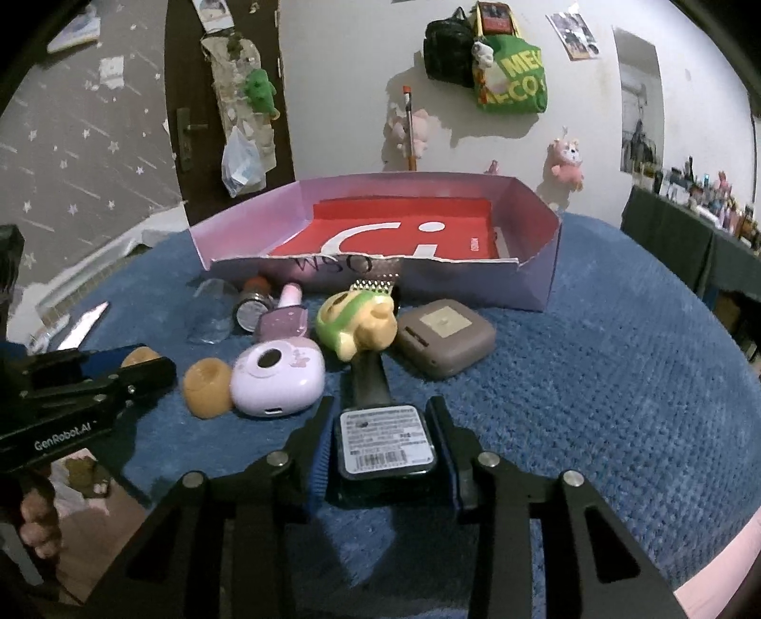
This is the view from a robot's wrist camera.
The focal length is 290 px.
If the small jar were picked up and set down at the black adapter, which way would it have moved across the image: left or right? Answer: Right
Is the width of the green frog toy smaller than 1in? Answer: No
Which way must the grey square case @ x=445, y=336 move to reach the small jar, left or right? Answer: Left
If the black adapter were pushed to the small jar, would it move closer to the viewer or farther from the viewer? Answer: Farther
i need to know: does the black adapter go farther from the camera or closer to the camera when it's moved to the green frog toy? Answer: Farther
